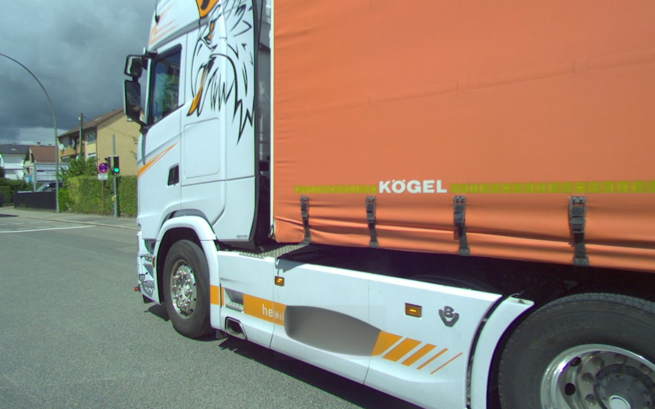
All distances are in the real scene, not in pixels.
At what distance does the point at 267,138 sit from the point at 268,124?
112 mm

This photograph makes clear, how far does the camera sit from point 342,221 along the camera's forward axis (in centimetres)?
394

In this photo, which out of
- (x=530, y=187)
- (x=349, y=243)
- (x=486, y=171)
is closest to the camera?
(x=530, y=187)

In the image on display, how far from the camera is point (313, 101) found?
3.02 metres

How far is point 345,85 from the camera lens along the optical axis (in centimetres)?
451

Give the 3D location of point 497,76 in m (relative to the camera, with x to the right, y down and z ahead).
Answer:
(0.84, -0.62, 2.31)

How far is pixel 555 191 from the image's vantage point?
8.11 feet

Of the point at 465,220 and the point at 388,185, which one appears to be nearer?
the point at 465,220

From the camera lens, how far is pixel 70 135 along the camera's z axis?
60110 millimetres

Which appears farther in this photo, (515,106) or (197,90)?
(197,90)

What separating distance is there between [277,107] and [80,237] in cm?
1439

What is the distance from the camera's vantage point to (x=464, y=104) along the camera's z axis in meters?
2.40

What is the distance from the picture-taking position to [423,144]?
9.78ft

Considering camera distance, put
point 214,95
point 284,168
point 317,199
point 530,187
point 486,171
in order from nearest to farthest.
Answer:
1. point 530,187
2. point 486,171
3. point 317,199
4. point 284,168
5. point 214,95

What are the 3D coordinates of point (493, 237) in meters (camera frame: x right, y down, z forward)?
(0.83, 0.16, 2.37)

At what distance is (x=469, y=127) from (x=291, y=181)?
147 cm

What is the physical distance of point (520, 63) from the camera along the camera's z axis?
224cm

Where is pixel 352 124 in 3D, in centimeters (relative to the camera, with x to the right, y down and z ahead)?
(26, -79, 463)

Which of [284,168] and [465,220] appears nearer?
[465,220]

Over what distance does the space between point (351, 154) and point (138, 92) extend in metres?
2.26

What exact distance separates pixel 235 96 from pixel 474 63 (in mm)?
2093

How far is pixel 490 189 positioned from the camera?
2.35 meters

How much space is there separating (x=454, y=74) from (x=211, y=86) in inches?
98.9
